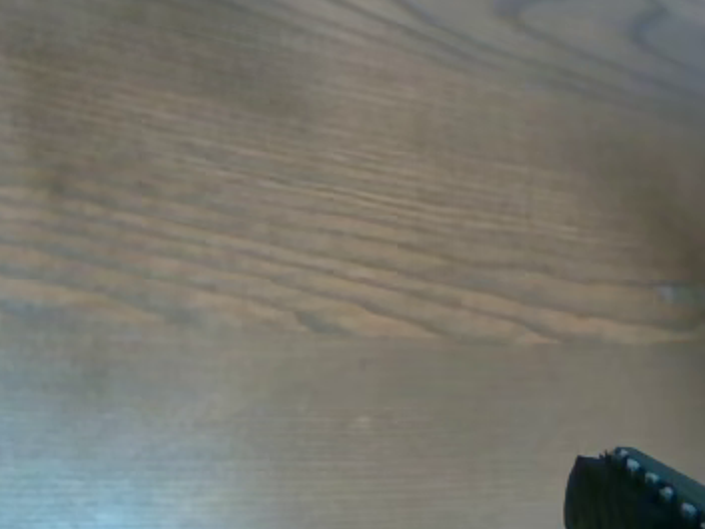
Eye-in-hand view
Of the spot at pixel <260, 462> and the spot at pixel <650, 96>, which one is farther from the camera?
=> the spot at pixel <650, 96>
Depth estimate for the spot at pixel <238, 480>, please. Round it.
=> 37 cm
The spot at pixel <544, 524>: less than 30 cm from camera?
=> no
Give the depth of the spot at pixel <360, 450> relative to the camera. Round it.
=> 41 cm
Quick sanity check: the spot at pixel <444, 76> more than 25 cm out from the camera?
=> yes
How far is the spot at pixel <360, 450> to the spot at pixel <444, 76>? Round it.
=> 26 cm
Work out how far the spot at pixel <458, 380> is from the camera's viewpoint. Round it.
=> 45 cm
